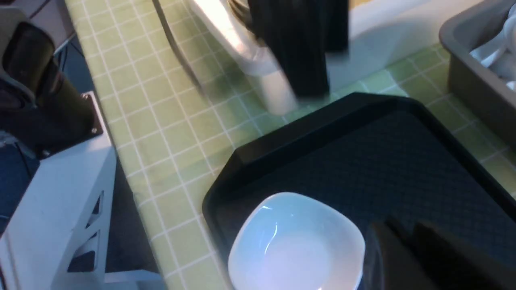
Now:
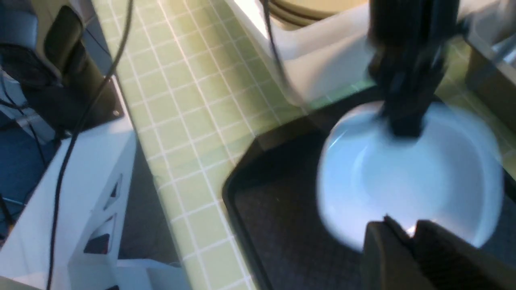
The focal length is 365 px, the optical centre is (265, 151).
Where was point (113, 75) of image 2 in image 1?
[91, 93]
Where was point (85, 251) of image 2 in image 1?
[69, 270]
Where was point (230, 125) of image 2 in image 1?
[211, 137]
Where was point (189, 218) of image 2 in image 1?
[170, 235]
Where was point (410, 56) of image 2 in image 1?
moved
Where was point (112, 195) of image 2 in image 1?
[94, 212]
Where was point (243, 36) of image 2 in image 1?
[222, 47]
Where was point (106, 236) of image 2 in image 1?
[91, 253]
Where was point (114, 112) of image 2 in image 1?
[93, 129]
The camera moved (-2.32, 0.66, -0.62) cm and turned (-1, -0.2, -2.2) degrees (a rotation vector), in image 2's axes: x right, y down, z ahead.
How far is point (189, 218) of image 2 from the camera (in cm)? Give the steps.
In image 1: (170, 235)
Lens distortion: small
With the camera's turn undone = (170, 235) rotated by (1, 0.2, 2.2) degrees = (169, 225)
Shift in x = 169 - 189 = -20 px
Pixels from centre = 169 - 265 = -96 px
Depth = (focal length * move right - pixels from centre * move ahead) / shift = (365 * (-2.32) - (-96) * (-0.62)) / (-20) = (-846.8 - 59.52) / (-20) = -906.32 / (-20) = 45.3 cm
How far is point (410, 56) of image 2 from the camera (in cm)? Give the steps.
In image 1: it moved, so can't triangulate
Depth by eye ≈ 27.4 cm
